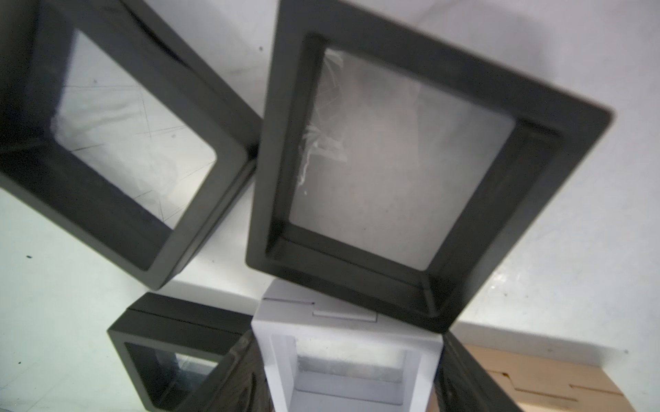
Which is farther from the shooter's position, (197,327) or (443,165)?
(197,327)

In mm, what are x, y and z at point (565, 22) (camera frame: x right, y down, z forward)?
(50, -39, 51)

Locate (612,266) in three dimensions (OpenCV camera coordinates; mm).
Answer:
(89, 18, 75)

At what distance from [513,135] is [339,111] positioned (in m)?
0.046

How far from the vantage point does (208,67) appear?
63 millimetres

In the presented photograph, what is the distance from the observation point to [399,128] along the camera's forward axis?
0.064m

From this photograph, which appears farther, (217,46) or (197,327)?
(197,327)

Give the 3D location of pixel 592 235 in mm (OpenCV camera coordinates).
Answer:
(78, 8, 71)

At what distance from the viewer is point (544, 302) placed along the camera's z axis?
0.085m

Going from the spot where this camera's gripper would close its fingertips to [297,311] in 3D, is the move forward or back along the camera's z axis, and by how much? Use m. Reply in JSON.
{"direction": "back", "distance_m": 0.017}

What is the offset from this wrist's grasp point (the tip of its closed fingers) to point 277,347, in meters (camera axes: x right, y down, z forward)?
(-0.023, -0.001, -0.009)

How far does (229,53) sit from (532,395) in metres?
0.152

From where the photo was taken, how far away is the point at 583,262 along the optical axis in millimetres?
76

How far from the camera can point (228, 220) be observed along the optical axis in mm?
86

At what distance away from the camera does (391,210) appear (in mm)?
76

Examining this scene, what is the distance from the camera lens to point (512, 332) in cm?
9.4

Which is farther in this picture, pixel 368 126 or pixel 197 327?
pixel 197 327

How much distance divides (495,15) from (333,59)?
0.038 m

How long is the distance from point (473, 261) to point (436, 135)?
35mm

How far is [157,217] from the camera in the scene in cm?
9.0

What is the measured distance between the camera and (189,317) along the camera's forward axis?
0.104 meters

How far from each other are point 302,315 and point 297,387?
6.1cm

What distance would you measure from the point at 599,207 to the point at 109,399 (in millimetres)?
310

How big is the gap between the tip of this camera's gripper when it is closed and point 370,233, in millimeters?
45

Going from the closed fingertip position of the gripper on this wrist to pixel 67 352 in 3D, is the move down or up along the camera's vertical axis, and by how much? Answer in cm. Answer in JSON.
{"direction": "down", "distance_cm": 3.9}
